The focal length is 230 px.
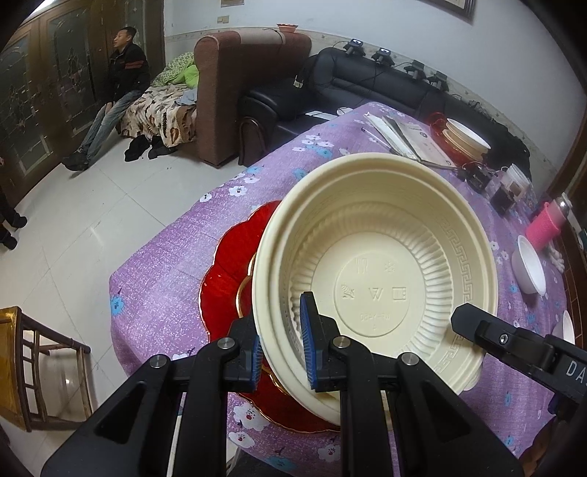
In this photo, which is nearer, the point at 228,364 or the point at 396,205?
the point at 228,364

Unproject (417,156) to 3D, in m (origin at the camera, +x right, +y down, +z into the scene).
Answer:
(0.289, -0.179, 0.397)

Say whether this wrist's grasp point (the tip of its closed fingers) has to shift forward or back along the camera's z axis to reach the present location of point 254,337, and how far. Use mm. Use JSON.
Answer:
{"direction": "back", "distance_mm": 49}

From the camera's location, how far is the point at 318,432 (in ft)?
0.322

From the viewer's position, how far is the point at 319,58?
120.5 cm

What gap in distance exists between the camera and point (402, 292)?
0.433ft

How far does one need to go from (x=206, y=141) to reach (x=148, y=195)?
522 mm

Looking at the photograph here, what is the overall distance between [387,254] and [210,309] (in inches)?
4.93

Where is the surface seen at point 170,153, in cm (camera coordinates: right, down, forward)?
(-89.1, -69.1, 155.2)

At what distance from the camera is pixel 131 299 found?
0.169m

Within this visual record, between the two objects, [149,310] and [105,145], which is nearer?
[149,310]

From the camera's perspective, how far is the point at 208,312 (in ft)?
0.460

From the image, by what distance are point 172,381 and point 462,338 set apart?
15.5 centimetres

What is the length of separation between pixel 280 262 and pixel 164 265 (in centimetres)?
15.0

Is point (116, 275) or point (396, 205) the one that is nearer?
point (396, 205)

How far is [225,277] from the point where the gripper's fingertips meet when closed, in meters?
0.054

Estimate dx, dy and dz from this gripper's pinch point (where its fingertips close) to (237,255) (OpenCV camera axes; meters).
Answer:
(-0.035, -0.023, 0.047)

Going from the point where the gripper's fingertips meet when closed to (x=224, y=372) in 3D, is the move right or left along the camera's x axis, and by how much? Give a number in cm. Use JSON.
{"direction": "left", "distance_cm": 2.0}

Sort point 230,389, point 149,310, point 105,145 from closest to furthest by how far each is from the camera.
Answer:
point 230,389, point 149,310, point 105,145

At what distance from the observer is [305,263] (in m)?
0.128

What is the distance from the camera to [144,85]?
1533 mm

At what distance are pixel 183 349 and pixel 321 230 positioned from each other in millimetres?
137

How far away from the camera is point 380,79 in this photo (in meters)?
1.102

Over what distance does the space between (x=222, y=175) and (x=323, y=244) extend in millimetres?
1445

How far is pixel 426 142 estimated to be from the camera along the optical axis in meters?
0.456

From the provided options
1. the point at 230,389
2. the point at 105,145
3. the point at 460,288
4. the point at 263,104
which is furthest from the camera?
the point at 105,145

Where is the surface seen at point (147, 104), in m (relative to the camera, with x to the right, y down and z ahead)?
(-1.115, -1.131, 1.374)
